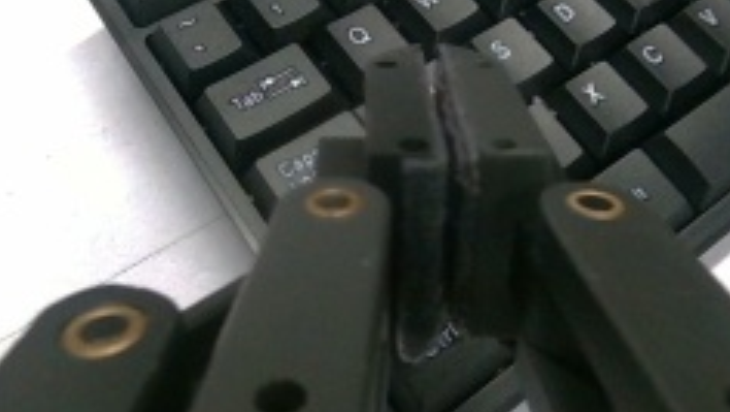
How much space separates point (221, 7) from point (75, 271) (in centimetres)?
6.1

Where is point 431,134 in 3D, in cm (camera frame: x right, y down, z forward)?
(0.8, -0.8, 7.9)

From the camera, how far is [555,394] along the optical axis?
0.240ft

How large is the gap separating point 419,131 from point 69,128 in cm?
9.8

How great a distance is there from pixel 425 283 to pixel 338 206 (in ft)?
0.055

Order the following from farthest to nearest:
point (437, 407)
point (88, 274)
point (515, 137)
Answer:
1. point (88, 274)
2. point (437, 407)
3. point (515, 137)

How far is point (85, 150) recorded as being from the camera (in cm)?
14.5

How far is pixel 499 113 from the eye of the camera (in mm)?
82

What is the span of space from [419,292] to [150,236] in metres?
0.075

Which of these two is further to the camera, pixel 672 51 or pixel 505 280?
pixel 672 51

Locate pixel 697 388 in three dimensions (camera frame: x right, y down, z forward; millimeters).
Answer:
(25, 13, 50)

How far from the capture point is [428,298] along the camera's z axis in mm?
81

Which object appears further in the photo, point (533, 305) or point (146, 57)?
point (146, 57)

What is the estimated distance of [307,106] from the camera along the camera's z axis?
13.0 centimetres

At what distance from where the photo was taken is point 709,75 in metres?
0.142

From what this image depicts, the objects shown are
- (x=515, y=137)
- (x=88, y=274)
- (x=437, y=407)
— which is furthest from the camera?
(x=88, y=274)

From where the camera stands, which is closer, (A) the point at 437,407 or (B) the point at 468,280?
(B) the point at 468,280

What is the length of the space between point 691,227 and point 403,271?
7.7 cm

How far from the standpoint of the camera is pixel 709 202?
0.434 feet

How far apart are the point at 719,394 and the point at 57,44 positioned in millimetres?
153

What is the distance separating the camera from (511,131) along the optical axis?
78mm

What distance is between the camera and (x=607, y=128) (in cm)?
13.1

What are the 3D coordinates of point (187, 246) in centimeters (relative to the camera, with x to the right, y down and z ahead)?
(-3.6, 0.8, 13.7)
